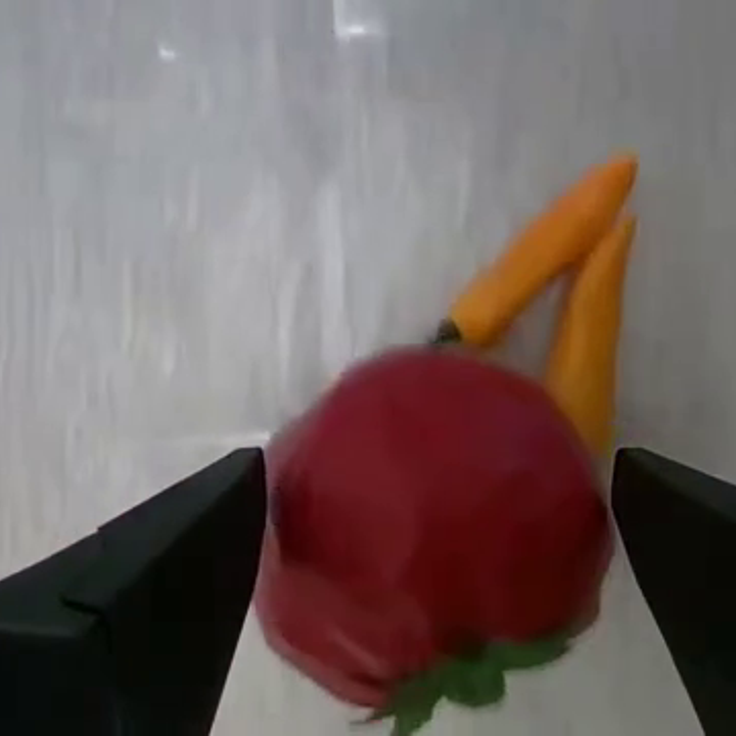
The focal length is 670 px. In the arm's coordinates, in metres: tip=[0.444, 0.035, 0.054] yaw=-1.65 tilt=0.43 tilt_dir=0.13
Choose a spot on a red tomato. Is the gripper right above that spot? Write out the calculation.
Red tomato: pixel (436, 520)
Going straight down, the gripper lands at: (444, 490)
Offset right in the image ~ -0.001 m
Offset up in the image ~ -0.003 m
Image right, in the arm's axes = (cos(yaw), sin(yaw)) = (cos(-1.65), sin(-1.65)) = (-0.079, -0.997)
Image up, in the arm's axes = (-sin(yaw), cos(yaw)) = (0.997, -0.079)
Move = offset right * image right + offset up * image up = -0.001 * (-0.079, -0.997) + (-0.003) * (0.997, -0.079) = (-0.003, 0.001) m
Target = tip + move = (0.444, 0.035) + (-0.003, 0.001) = (0.441, 0.036) m
Length of the move = sqrt((-0.003)**2 + 0.001**2) = 0.003 m
Lined up (within 0.02 m)? 0.003 < 0.02, so yes
